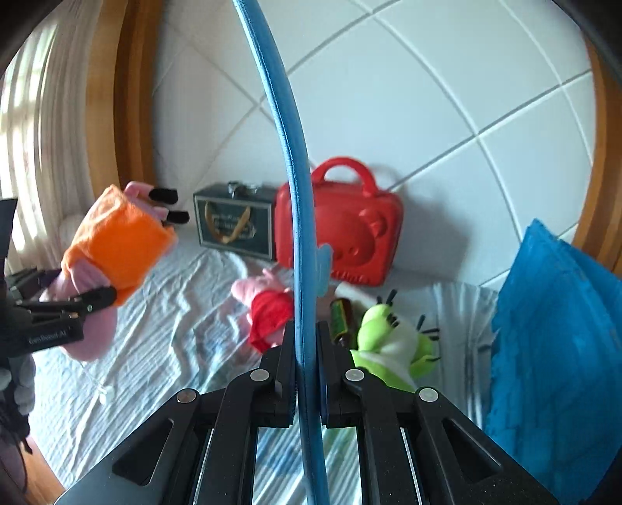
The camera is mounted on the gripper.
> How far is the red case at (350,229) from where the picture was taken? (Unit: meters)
About 0.558 meters.
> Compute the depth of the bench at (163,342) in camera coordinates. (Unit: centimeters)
It's roughly 43.9 centimeters from the lens.
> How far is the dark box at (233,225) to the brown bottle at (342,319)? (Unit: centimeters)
44.1 centimeters
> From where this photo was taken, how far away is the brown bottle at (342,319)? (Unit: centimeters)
Close to 51.7 centimeters.
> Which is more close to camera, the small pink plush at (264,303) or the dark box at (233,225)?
The closer one is the small pink plush.
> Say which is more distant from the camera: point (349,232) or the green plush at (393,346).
Point (349,232) is the more distant one.
